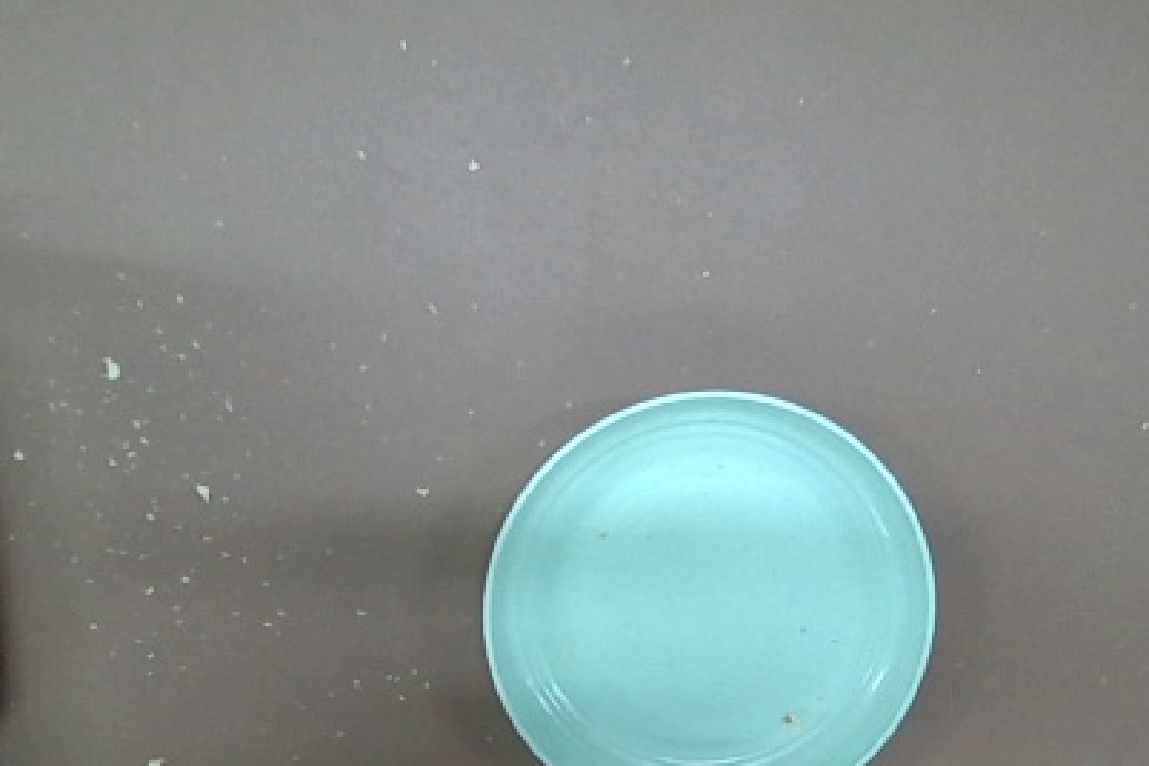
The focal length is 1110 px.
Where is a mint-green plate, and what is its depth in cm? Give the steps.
Position in the image: (710, 584)
Endpoints: (484, 610), (933, 610)
Apparent size = 933 − 484 = 449 px
Actual size ≈ 19.8 cm
Depth = focal length × actual size / apparent size = 1110 × 19.8 / 449 = 48.9 cm
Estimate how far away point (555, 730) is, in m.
0.504
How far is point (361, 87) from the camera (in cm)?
46.2
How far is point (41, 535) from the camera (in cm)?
49.7
